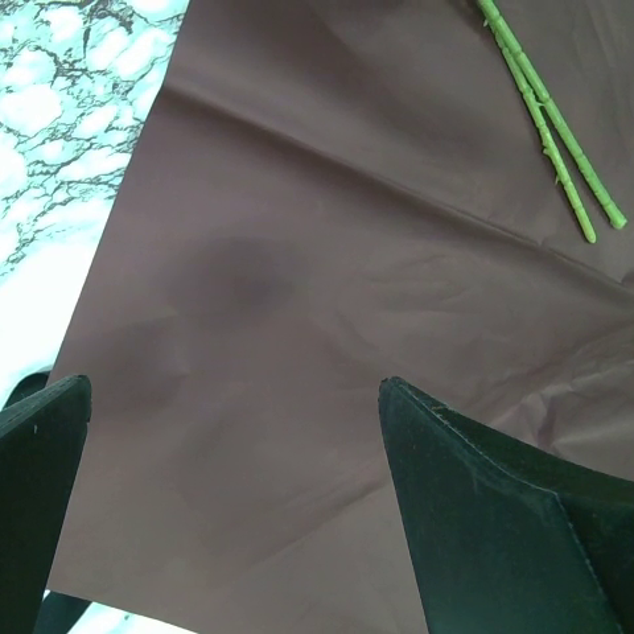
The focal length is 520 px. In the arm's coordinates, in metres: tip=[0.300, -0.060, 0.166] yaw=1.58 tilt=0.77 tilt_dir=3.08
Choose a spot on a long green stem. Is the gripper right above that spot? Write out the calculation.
Long green stem: at (616, 218)
Where the gripper would land: (224, 330)
Gap right in the picture ≈ 0.233 m
Gap up in the picture ≈ 0.065 m
Picture right, in the arm's axes = (cos(yaw), sin(yaw)) = (cos(1.58), sin(1.58)) = (-0.009, 1.000)
Picture up, in the arm's axes = (-sin(yaw), cos(yaw)) = (-1.000, -0.009)
Move = gap right × picture right + gap up × picture up = 0.233 × (-0.009, 1.000) + 0.065 × (-1.000, -0.009) = (-0.067, 0.232) m
Goal = tip + move = (0.300, -0.060) + (-0.067, 0.232) = (0.233, 0.172) m
Distance to move = √((-0.067)² + 0.232²) = 0.241 m
Lined up (within 0.02 m)? 0.241 ≥ 0.02, so no
